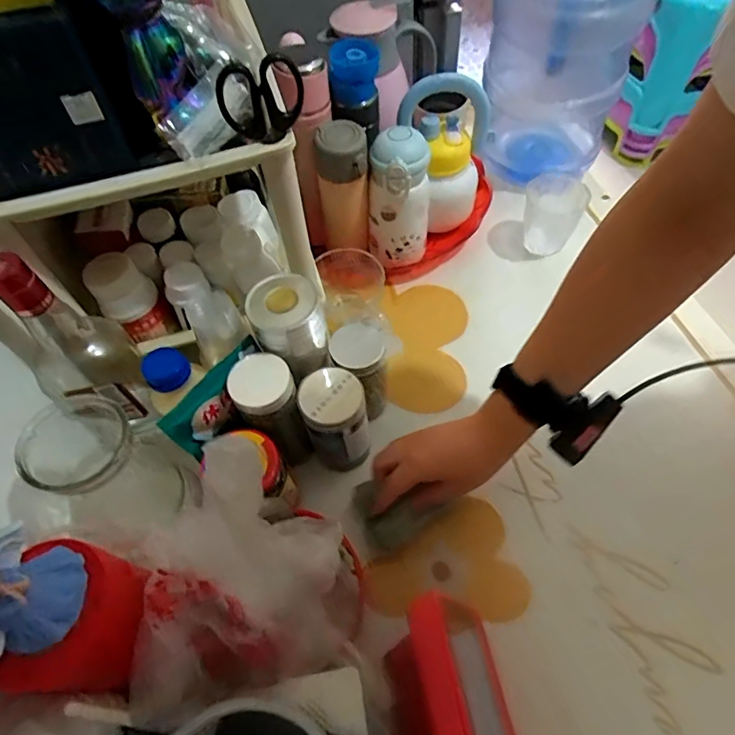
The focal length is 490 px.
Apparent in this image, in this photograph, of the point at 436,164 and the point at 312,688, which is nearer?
the point at 312,688

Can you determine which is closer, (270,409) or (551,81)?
(270,409)

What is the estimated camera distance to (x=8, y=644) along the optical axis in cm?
27.7

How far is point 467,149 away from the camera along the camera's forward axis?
648 millimetres

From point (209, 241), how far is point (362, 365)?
0.217 m

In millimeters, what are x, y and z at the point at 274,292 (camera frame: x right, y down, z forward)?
(-88, -72, 462)

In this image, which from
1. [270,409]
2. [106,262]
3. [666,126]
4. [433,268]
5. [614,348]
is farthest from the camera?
[666,126]

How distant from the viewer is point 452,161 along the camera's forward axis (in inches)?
25.66

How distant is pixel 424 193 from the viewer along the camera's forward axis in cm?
61.6

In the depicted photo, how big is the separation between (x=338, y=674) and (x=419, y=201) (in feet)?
1.684

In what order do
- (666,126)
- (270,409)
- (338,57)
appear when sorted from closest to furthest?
(270,409) → (338,57) → (666,126)

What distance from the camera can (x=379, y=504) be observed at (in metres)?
0.480

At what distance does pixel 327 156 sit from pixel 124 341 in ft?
1.008

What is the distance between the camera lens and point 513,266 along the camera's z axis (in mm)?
719

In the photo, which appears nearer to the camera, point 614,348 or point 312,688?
point 312,688

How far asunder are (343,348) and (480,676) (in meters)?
0.327

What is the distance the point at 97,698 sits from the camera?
30.3 centimetres

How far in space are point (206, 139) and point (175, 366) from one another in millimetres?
203

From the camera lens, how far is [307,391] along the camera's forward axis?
475 mm

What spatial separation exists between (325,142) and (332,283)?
0.574 feet

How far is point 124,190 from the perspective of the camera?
1.263ft

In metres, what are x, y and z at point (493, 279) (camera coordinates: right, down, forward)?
(0.185, -0.129, 0.720)

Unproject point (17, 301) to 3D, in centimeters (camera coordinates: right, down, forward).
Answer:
(-27.0, -5.1, 37.6)
